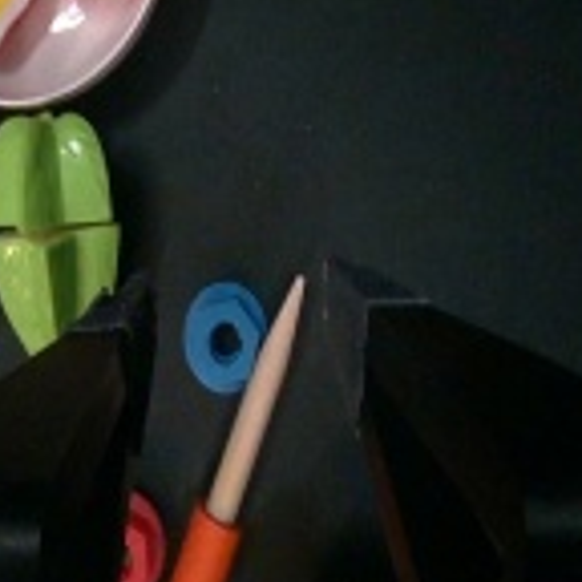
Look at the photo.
Q: between the spot at pixel 268,579 and the spot at pixel 434,430 which is further from camera
A: spot at pixel 268,579
Q: between the spot at pixel 208,107 and the spot at pixel 74,394 which is further from camera
A: spot at pixel 208,107
Q: how far is it the spot at pixel 434,430 to the spot at pixel 208,107
Measure in millimetres.
A: 179
